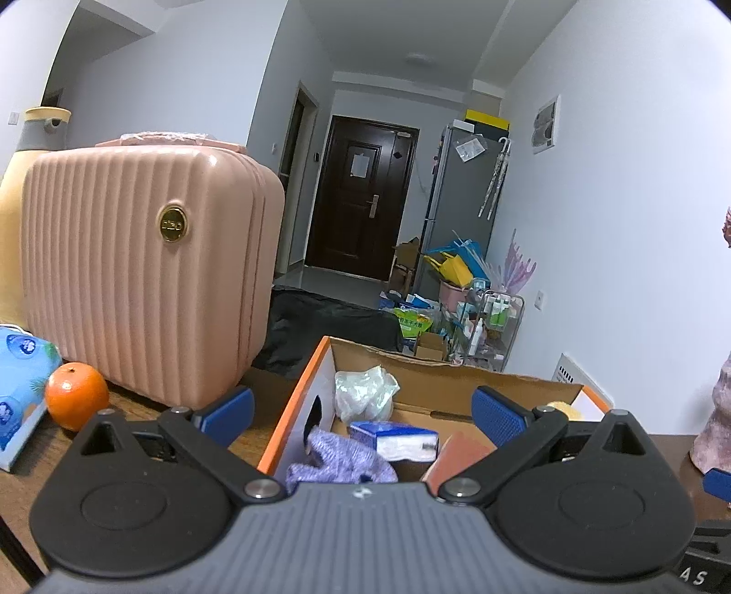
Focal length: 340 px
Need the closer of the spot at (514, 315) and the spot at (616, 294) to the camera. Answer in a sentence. The closer one is the spot at (616, 294).
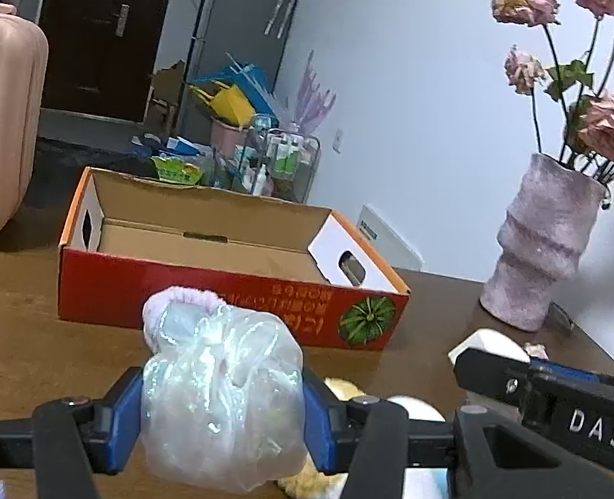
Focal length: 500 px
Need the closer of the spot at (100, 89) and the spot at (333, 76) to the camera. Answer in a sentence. The closer one is the spot at (333, 76).
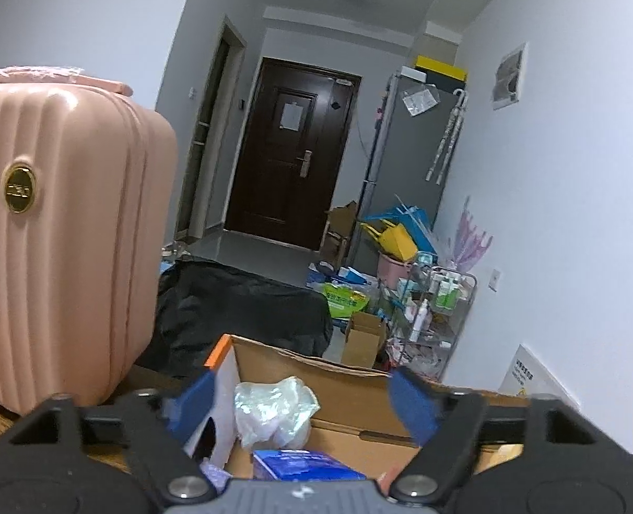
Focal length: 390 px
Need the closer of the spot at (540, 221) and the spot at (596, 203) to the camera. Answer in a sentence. The closer one is the spot at (596, 203).
